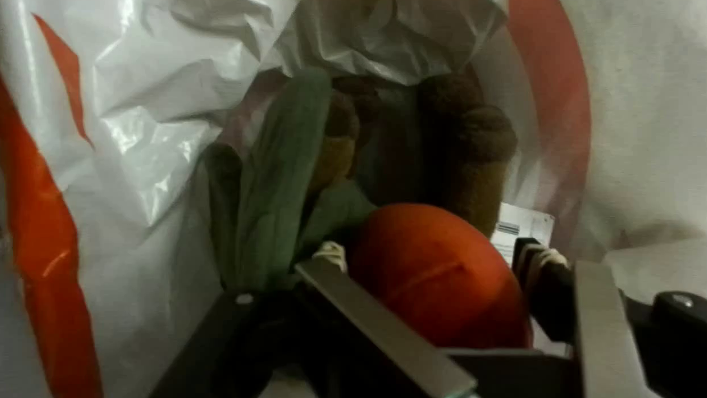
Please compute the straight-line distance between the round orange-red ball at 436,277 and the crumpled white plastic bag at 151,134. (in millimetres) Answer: Roughly 129 mm in a straight line.
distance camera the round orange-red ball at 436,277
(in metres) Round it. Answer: Around 0.13 m.
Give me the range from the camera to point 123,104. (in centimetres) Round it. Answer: I'd estimate 16 cm.
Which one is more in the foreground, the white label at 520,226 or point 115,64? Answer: Point 115,64, I think.
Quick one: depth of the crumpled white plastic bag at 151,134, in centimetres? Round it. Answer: Depth: 17 cm.
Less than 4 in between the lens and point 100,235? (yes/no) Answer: No
